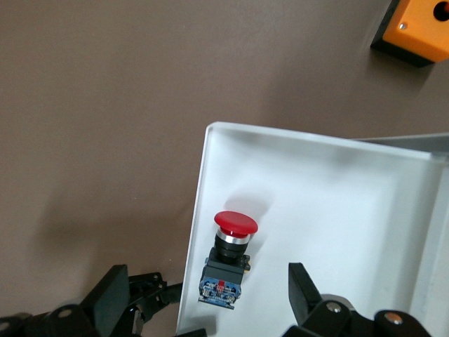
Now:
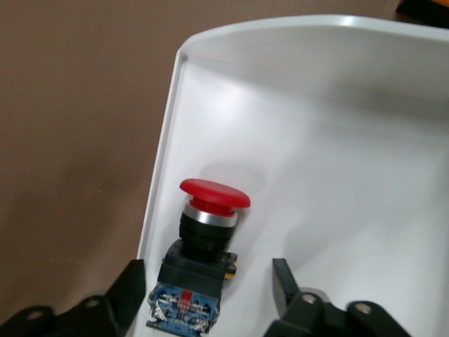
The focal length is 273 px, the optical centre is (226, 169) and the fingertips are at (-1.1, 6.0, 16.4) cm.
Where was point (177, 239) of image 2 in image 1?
[212, 247]
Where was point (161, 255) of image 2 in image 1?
[204, 256]
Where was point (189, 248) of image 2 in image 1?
[221, 256]
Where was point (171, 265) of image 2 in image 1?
[211, 266]
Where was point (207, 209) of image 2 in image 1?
[231, 234]
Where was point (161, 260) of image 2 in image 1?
[204, 259]
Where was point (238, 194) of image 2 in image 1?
[251, 224]
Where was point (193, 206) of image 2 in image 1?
[223, 232]
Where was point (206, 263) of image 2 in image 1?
[232, 265]
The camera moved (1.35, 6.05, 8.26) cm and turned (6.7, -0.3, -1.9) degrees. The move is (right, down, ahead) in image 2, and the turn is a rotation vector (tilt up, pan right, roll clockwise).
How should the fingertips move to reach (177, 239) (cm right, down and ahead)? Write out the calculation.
Same point in image 1: (212, 247)
Lens distortion: small
Without the rotation = (212, 247) rotated by (-6.7, 0.3, 1.9) degrees = (210, 282)
Disparity in y = 282 - 239 = 43 px
Pixels from centre = 282 - 169 = 113 px
Depth = (focal length * move down - pixels from centre * move ahead) / disparity = (273 * 6.05 - 113 * 8.26) / 43 = (1651.65 - 933.38) / 43 = 718.27 / 43 = 16.7 cm
Right of the camera = (x - centre x) * depth / focal length = (177 - 226) * 16.7 / 273 = -3.0 cm
Down from the camera = (y - centre y) * depth / focal length = (239 - 169) * 16.7 / 273 = 4.3 cm
Offset = (right, down, depth) - fingertips = (-3.0, 4.3, 16.7) - (-1.1, 6.0, 16.4) = (-1.9, -1.7, 0.3) cm
Between the fingers? maybe
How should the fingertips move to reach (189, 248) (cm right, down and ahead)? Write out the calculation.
Same point in image 1: (221, 256)
Lens distortion: small
Without the rotation = (221, 256) rotated by (-6.7, 0.3, 1.9) degrees = (219, 292)
Disparity in y = 292 - 248 = 44 px
Pixels from centre = 292 - 169 = 123 px
Depth = (focal length * move down - pixels from centre * move ahead) / disparity = (273 * 6.05 - 123 * 8.26) / 44 = (1651.65 - 1015.98) / 44 = 635.67 / 44 = 14.4 cm
Right of the camera = (x - centre x) * depth / focal length = (189 - 226) * 14.4 / 273 = -2.0 cm
Down from the camera = (y - centre y) * depth / focal length = (248 - 169) * 14.4 / 273 = 4.2 cm
Offset = (right, down, depth) - fingertips = (-2.0, 4.2, 14.4) - (-1.1, 6.0, 16.4) = (-0.9, -1.8, -2.0) cm
Between the fingers? no
